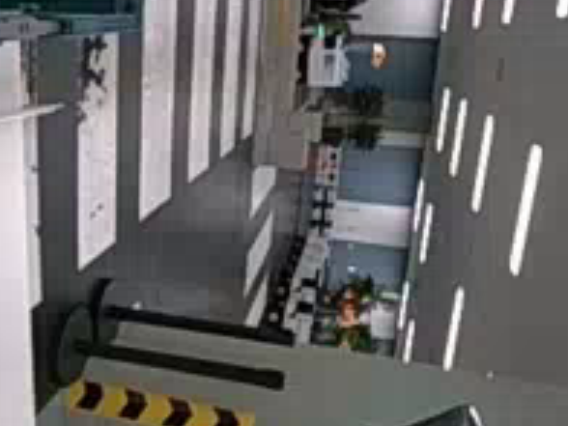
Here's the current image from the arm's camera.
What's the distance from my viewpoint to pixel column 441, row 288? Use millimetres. It's 10307 millimetres away.
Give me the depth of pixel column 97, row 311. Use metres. Around 2.756 metres.
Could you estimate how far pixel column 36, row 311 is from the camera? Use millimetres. The camera is 2195 millimetres from pixel column 36, row 311.
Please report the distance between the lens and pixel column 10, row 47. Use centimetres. 53.8 centimetres or so.
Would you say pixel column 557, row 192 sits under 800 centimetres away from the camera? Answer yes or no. yes
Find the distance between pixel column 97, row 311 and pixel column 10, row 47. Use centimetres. Looks like 237.4 centimetres.
